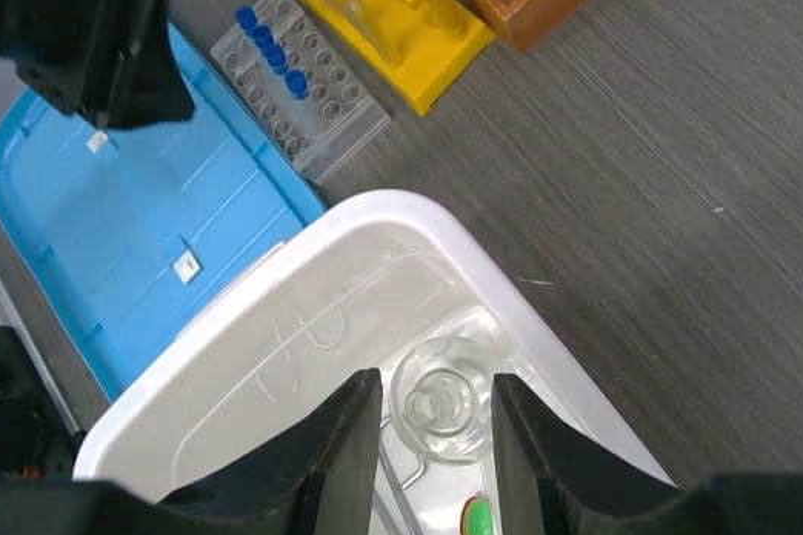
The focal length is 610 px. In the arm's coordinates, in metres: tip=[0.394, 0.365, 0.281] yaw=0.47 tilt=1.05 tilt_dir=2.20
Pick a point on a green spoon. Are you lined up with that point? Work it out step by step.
Green spoon: at (477, 517)
Spot straight below the gripper: (547, 400)
Gap right in the picture ≈ -0.047 m
Gap up in the picture ≈ -0.076 m
Picture right, in the arm's axes = (cos(yaw), sin(yaw)) = (cos(0.47), sin(0.47)) = (0.892, 0.453)
Picture up, in the arm's axes = (-sin(yaw), cos(yaw)) = (-0.453, 0.892)
Move = gap right × picture right + gap up × picture up = -0.047 × (0.892, 0.453) + (-0.076) × (-0.453, 0.892) = (-0.007, -0.089) m
Goal = tip + move = (0.394, 0.365) + (-0.007, -0.089) = (0.387, 0.276) m
Length of the move = √((-0.007)² + (-0.089)²) = 0.089 m
Lined up (within 0.02 m)? 0.089 ≥ 0.02, so no
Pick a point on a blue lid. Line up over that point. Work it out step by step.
Blue lid: at (296, 82)
Spot straight below the gripper: (547, 400)
Gap right in the picture ≈ -0.145 m
Gap up in the picture ≈ 0.200 m
Picture right, in the arm's axes = (cos(yaw), sin(yaw)) = (cos(0.47), sin(0.47)) = (0.892, 0.453)
Picture up, in the arm's axes = (-sin(yaw), cos(yaw)) = (-0.453, 0.892)
Move = gap right × picture right + gap up × picture up = -0.145 × (0.892, 0.453) + 0.200 × (-0.453, 0.892) = (-0.220, 0.113) m
Goal = tip + move = (0.394, 0.365) + (-0.220, 0.113) = (0.174, 0.478) m
Length of the move = √((-0.220)² + 0.113²) = 0.247 m
Lined up to begin with (within 0.02 m)? 0.247 ≥ 0.02, so no
